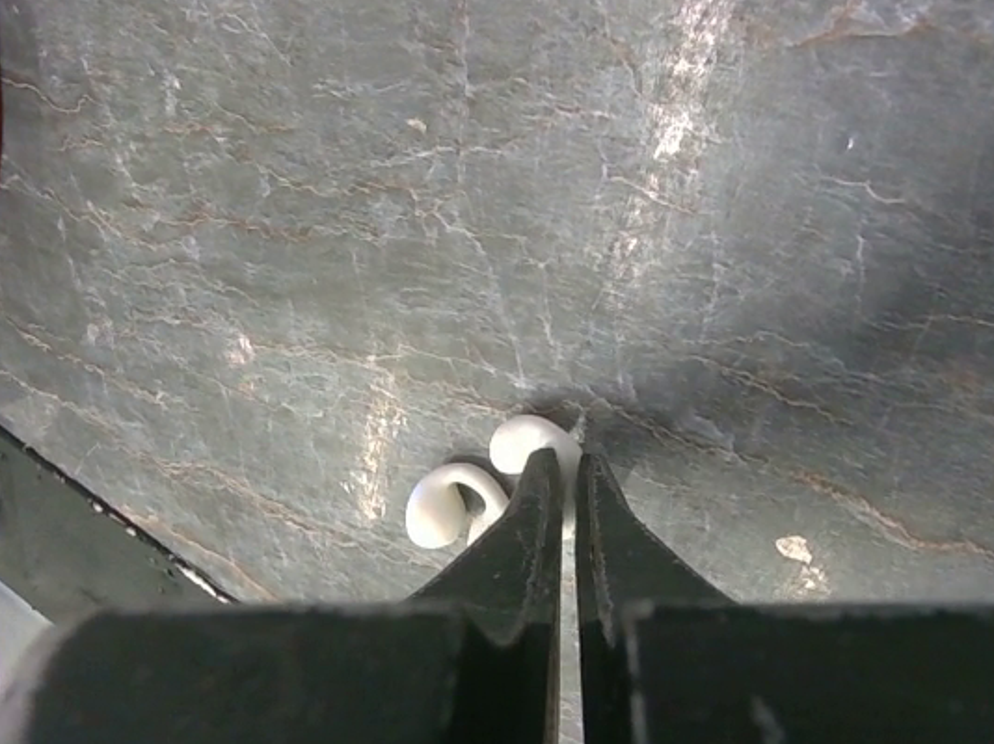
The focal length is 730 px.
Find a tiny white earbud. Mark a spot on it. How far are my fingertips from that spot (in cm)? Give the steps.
Where the fingertips would meet: at (573, 471), depth: about 14.9 cm
Tiny white earbud: at (434, 516), depth: about 17.3 cm
Ahead = object depth - fingertip depth = 17.3 - 14.9 = 2.4 cm
Right of the fingertips: about -3.3 cm
Down from the fingertips: about 1.4 cm
Straight-line distance = sqrt(ahead^2 + right^2 + down^2) = sqrt(2.4^2 + (-3.3)^2 + 1.4^2) = 4.3 cm
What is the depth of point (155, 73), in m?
0.171
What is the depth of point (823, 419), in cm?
12.9
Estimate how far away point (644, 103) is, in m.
0.121
